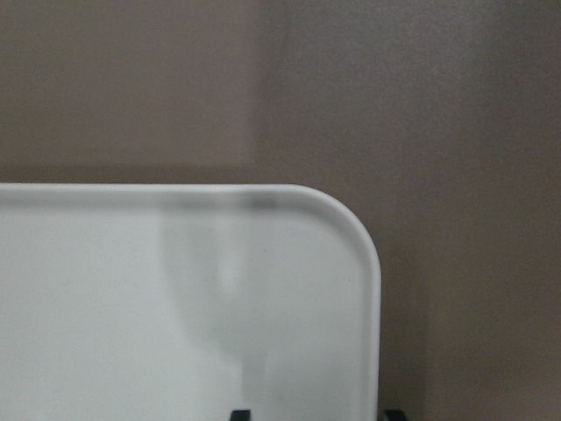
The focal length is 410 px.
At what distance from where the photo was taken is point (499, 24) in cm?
14.1

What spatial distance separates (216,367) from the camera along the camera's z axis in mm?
156

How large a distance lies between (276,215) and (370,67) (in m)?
0.07

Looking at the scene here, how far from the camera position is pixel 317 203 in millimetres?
153

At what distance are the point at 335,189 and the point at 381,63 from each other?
0.05 m

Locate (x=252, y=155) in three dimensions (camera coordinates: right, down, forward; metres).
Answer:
(-0.011, -0.021, 0.161)

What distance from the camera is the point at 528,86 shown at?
0.462ft

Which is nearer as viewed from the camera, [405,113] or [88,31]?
[405,113]

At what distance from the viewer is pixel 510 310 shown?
146mm

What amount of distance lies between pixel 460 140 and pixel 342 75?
0.05 m

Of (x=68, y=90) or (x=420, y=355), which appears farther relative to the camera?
(x=68, y=90)

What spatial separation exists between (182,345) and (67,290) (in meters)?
0.05

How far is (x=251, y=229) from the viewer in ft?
0.52

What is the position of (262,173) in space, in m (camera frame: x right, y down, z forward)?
(-0.008, -0.014, 0.161)

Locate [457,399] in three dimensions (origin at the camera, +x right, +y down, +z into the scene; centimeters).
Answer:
(6.6, 7.1, 15.2)

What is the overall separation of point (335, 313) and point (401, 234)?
0.04 metres

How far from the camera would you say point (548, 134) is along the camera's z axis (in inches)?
5.53

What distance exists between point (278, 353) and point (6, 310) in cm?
11.1

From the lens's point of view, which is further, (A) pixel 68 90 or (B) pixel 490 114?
(A) pixel 68 90

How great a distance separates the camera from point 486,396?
15.0 centimetres

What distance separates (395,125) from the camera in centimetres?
15.0
